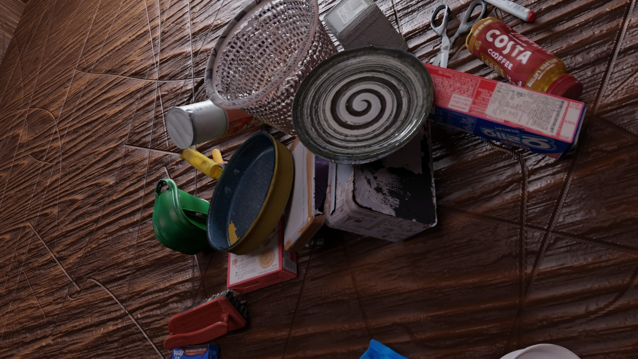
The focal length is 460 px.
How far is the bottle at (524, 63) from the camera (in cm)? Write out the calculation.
Edges: (470, 29), (578, 98)
True size across the view: about 17.1 cm
Apparent size = sqrt((578 - 470)^2 + (98 - 29)^2) = 128 px
Depth = focal length * true size / apparent size = 460 * 17.1 / 128 = 61.5 cm
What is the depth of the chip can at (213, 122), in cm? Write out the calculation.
Edges: (174, 143), (255, 118)
True size across the view: about 15.4 cm
Apparent size = sqrt((255 - 174)^2 + (143 - 118)^2) = 85 px
Depth = focal length * true size / apparent size = 460 * 15.4 / 85 = 83.3 cm
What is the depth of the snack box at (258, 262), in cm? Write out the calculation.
Edges: (227, 276), (296, 253)
True size across the view: about 11.9 cm
Apparent size = sqrt((296 - 227)^2 + (276 - 253)^2) = 73 px
Depth = focal length * true size / apparent size = 460 * 11.9 / 73 = 75.0 cm
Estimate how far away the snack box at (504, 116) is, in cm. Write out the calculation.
Edges: (433, 95), (580, 132)
True size across the view: about 18.9 cm
Apparent size = sqrt((580 - 433)^2 + (132 - 95)^2) = 152 px
Depth = focal length * true size / apparent size = 460 * 18.9 / 152 = 57.2 cm
